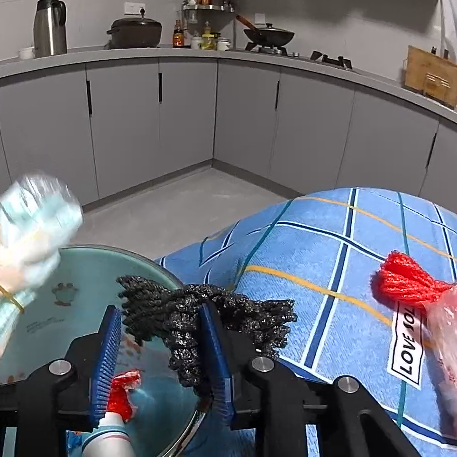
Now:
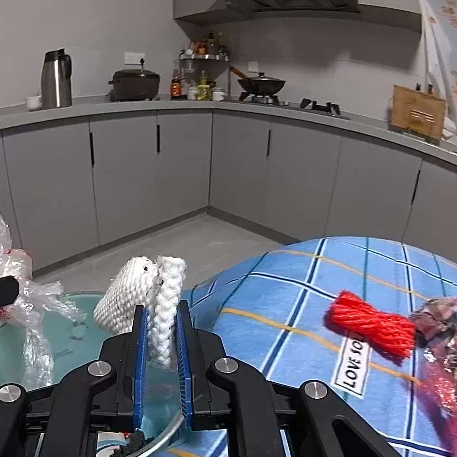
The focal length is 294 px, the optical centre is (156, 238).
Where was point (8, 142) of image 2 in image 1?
out of view
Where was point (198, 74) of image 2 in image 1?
[202, 25]
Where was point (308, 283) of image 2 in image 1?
[347, 237]
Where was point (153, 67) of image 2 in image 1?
[154, 16]
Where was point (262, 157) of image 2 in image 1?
[271, 108]
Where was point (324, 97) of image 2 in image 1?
[336, 52]
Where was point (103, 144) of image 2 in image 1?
[102, 93]
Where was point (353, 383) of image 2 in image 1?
[409, 368]
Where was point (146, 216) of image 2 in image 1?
[148, 168]
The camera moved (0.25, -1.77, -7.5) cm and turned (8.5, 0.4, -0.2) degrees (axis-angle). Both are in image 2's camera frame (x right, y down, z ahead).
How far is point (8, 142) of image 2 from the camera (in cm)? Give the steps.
Match in image 1: out of view, so can't triangulate
Depth by eye ≈ 98.5 cm
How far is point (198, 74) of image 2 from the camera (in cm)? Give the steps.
Match in image 1: (202, 25)
Lens distortion: too large to triangulate
Depth by eye ≈ 205.8 cm
